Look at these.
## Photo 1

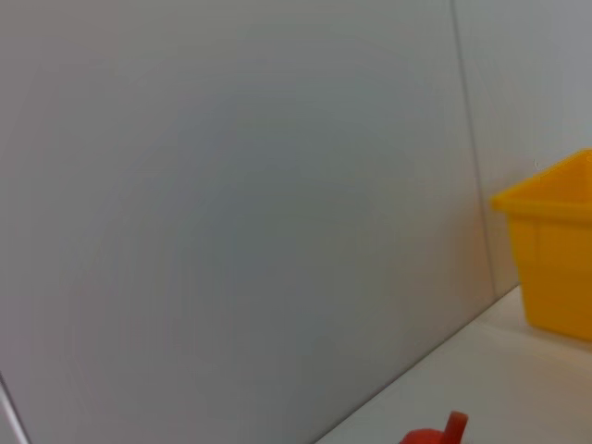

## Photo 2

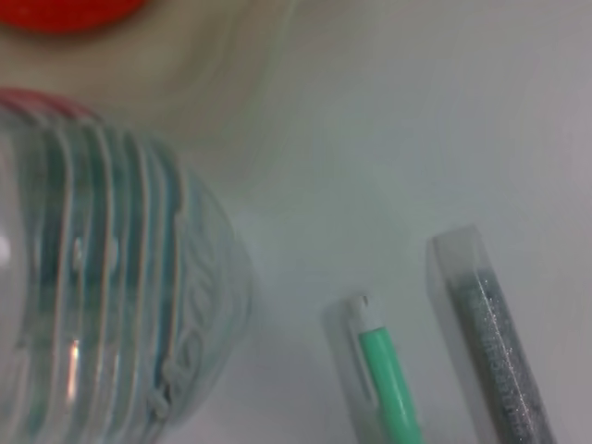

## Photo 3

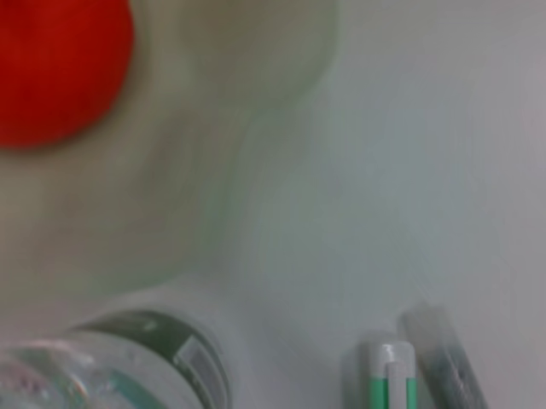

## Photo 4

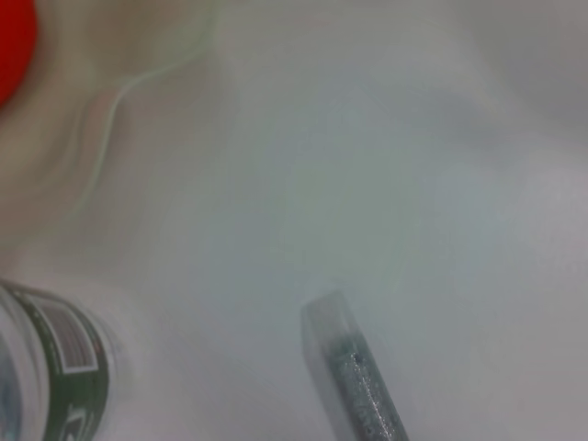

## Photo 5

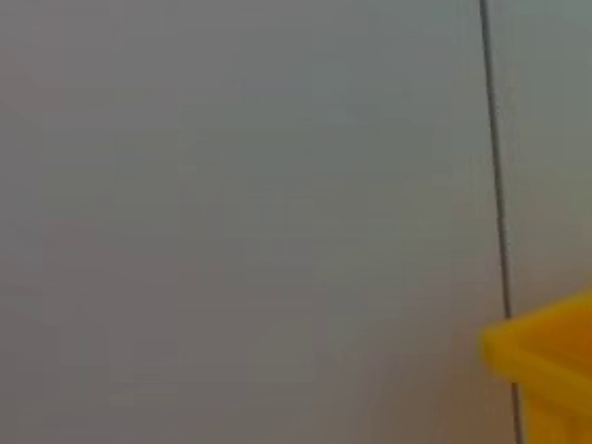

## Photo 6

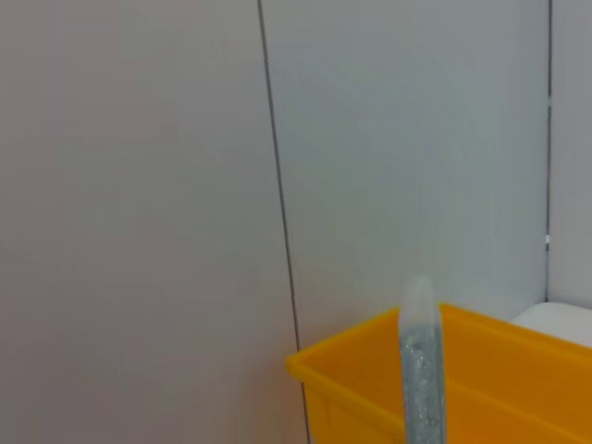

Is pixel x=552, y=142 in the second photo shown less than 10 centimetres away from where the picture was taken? No
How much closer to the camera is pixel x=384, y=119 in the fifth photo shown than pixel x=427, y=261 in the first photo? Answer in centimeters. 8.3 centimetres
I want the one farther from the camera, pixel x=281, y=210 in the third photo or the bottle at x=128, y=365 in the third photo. Pixel x=281, y=210 in the third photo
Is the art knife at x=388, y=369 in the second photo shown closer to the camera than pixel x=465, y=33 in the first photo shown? Yes
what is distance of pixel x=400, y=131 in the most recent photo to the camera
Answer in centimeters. 47.8 centimetres
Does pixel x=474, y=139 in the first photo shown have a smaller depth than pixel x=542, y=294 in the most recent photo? Yes
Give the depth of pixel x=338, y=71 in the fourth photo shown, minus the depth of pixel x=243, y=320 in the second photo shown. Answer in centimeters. 3.1 centimetres
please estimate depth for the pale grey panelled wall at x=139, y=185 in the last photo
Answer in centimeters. 33.1 centimetres
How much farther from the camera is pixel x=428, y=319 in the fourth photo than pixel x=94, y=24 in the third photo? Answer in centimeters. 4.3 centimetres
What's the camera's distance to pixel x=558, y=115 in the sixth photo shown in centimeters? 64.4 centimetres
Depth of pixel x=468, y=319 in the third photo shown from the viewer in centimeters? 19.4 centimetres
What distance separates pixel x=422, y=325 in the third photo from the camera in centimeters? 19.4 centimetres
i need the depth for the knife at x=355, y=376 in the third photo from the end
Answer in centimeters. 19.6 centimetres
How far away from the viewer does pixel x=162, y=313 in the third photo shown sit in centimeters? 18.6 centimetres
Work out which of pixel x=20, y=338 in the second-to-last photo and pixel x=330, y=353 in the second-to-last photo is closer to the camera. Pixel x=20, y=338 in the second-to-last photo
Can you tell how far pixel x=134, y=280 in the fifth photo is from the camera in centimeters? 34.7 centimetres
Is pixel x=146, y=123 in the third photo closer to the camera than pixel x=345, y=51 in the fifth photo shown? Yes
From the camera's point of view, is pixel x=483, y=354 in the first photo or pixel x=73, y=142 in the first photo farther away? Pixel x=483, y=354 in the first photo
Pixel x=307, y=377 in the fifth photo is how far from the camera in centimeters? 38.5 centimetres
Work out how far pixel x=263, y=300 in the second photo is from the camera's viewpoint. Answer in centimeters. 19.7 centimetres
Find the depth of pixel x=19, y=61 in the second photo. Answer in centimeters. 20.5 centimetres
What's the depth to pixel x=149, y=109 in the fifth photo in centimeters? 33.8 centimetres
